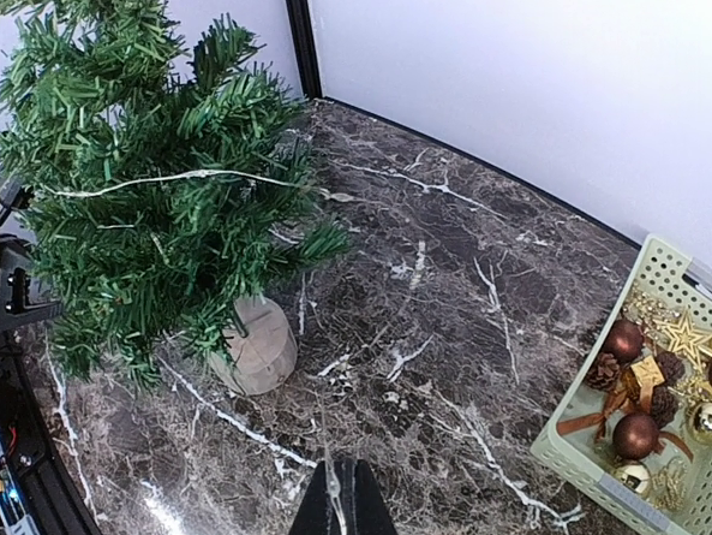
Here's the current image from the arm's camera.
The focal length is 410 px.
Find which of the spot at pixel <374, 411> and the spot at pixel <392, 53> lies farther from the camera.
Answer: The spot at pixel <392, 53>.
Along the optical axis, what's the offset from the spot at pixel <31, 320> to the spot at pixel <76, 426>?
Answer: Around 14.3cm.
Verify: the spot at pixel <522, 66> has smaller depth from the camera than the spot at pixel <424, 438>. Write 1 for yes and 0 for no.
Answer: 0
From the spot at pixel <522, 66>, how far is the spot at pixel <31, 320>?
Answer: Around 61.6cm.
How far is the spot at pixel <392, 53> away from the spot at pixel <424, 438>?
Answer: Around 57.7cm.
